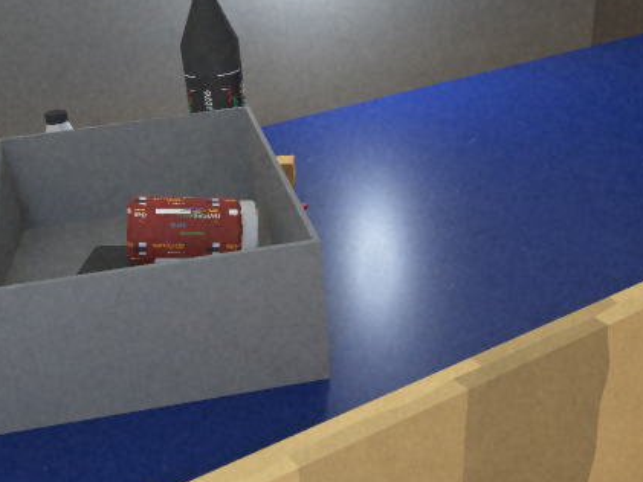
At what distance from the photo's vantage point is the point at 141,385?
0.542 meters

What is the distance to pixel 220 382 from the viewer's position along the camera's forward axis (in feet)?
1.825

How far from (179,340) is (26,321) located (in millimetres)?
110

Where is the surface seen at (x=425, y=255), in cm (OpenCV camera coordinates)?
(10.6, 1.5, 75.6)

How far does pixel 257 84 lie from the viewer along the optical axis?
56.91 inches

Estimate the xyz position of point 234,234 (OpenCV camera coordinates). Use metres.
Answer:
(-0.081, -0.006, 0.668)

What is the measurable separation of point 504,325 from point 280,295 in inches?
8.29

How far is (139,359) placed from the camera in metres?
0.532

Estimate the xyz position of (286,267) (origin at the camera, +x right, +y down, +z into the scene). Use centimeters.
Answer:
(-2.6, 1.9, 52.8)

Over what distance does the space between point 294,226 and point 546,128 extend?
61.9 cm

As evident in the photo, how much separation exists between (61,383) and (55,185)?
39.8cm

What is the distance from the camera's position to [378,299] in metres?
0.682

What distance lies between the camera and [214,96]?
0.918 m

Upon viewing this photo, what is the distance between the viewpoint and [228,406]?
1.807 ft

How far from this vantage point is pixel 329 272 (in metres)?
0.735

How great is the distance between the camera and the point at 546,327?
1.383 feet
